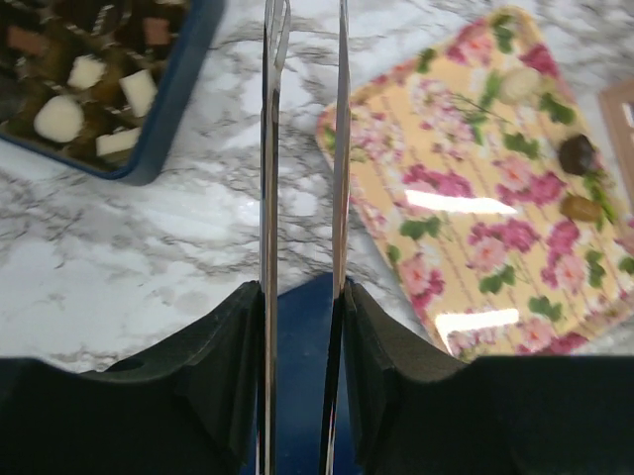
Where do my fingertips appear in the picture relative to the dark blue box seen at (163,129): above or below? below
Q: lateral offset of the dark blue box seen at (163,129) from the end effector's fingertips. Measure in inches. left 4.4
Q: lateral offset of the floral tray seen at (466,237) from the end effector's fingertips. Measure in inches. right 5.4
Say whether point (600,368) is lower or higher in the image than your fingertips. lower
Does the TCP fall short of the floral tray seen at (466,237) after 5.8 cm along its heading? yes
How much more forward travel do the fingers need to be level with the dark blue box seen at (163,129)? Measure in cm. 17.0
